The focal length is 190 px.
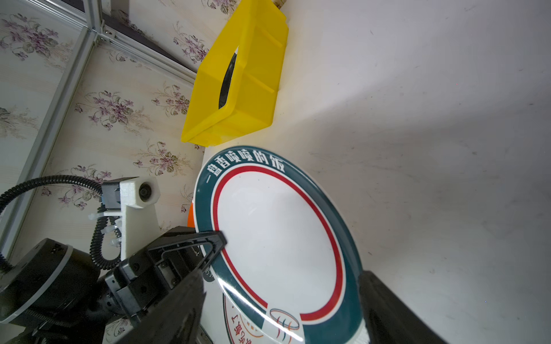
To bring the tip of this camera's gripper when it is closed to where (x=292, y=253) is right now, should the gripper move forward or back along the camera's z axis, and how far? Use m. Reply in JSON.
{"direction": "forward", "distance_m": 0.069}

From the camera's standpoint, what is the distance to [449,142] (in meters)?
0.16

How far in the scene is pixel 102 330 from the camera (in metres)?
0.24

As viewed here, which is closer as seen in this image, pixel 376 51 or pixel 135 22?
pixel 376 51

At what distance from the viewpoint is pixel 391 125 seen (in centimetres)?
19.7

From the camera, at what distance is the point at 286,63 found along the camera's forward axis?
387 millimetres

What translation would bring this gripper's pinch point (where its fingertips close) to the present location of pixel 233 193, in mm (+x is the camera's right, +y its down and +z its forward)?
(-43, -29, 93)

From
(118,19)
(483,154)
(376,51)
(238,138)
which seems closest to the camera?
(483,154)

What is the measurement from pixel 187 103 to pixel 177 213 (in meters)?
0.40

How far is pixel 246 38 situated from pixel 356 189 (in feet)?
0.95

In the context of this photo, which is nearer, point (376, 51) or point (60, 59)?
point (376, 51)

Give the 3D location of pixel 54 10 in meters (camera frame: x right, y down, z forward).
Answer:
(-0.621, -0.415, 0.535)

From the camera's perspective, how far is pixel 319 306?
6.02 inches

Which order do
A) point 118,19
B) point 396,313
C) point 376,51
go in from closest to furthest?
point 396,313
point 376,51
point 118,19

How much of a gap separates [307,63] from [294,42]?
8.5 centimetres

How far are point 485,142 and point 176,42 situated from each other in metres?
0.85

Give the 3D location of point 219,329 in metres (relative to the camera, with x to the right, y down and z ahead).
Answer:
(-0.113, 0.281, 0.364)

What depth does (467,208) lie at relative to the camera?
141 millimetres

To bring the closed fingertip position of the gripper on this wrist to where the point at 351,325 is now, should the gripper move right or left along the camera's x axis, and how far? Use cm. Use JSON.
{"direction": "right", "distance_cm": 5.0}

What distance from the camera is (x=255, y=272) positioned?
0.655ft

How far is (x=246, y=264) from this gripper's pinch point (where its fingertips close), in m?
0.12

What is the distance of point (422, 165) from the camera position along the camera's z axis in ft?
0.55

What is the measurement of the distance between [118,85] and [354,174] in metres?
0.78

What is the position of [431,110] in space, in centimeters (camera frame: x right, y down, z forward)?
(13.6, -5.0, 17.3)

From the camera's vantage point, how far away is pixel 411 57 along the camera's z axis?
0.646ft

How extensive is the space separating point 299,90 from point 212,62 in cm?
38.7
